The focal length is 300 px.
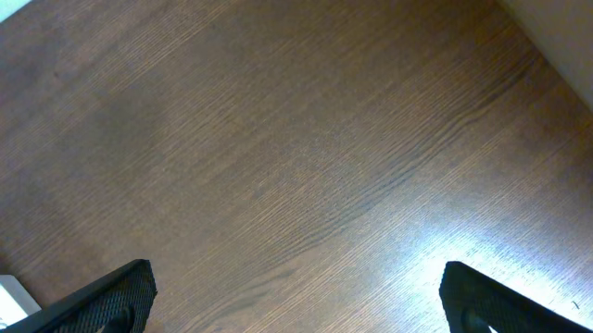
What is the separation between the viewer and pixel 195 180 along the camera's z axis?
1.068ft

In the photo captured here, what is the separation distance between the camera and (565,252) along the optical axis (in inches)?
12.73

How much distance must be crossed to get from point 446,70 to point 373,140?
0.377 feet

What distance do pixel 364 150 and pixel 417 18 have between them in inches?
6.44

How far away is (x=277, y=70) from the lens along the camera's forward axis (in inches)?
13.17

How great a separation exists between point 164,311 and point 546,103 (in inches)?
18.79

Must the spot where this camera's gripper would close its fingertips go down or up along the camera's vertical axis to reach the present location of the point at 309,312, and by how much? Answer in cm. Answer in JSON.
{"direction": "down", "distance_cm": 12.1}

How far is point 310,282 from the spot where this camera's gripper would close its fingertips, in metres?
0.243

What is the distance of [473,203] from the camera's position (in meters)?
0.326

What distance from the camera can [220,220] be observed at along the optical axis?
32.3cm

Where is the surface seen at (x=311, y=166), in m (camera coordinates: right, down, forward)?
(0.020, 0.001, 0.328)

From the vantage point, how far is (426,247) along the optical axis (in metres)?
0.323

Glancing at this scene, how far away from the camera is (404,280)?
1.051 ft

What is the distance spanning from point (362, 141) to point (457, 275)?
9.96 inches

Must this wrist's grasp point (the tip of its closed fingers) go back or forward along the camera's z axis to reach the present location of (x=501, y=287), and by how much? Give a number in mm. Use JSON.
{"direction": "back", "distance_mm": 22}

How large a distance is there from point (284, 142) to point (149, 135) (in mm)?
149

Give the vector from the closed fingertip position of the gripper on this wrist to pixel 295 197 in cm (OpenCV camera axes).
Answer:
(0.2, 0.0, 23.1)

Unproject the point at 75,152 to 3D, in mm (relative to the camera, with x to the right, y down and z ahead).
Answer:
(-239, -15, 327)

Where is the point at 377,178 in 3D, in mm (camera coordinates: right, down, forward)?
(91, 15, 327)

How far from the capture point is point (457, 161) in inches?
12.96

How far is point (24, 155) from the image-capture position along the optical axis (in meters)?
0.326

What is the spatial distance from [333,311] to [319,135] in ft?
0.619
